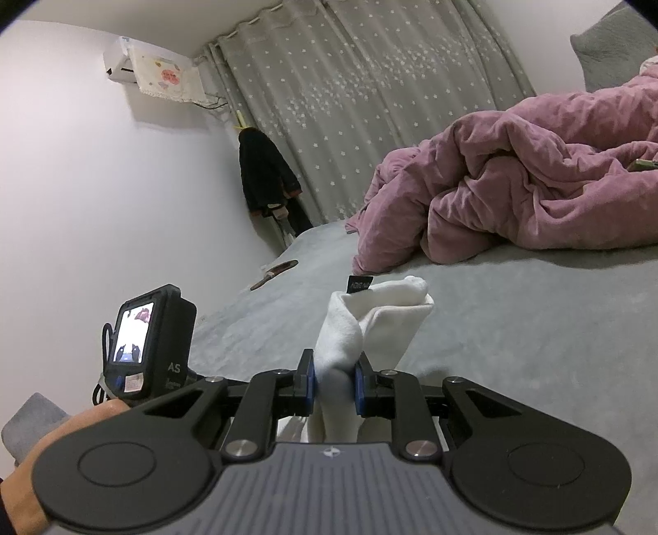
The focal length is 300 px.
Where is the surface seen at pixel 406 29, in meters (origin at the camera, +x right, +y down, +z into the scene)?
(0.650, -2.199, 1.877)

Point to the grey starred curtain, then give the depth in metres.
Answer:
(370,103), 2.228 metres

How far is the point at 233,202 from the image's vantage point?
240.0 centimetres

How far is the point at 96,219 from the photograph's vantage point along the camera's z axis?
1.146 meters

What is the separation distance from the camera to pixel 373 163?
7.911ft

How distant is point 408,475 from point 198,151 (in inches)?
101.06

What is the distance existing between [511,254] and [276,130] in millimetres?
2584

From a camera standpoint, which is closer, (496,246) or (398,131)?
(496,246)

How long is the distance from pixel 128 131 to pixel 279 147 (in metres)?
1.414

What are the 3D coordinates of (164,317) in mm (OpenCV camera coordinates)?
(-110, 22, 181)

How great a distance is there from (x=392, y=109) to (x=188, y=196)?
1.735m

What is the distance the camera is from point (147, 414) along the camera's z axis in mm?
62

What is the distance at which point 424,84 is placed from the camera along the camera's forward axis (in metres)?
2.059

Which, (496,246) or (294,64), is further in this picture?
(294,64)

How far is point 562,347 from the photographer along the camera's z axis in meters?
0.204

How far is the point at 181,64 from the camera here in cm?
176.7

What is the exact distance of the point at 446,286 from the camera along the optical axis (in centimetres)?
42.6

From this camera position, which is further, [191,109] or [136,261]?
[191,109]

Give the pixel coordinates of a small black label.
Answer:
(359, 284)
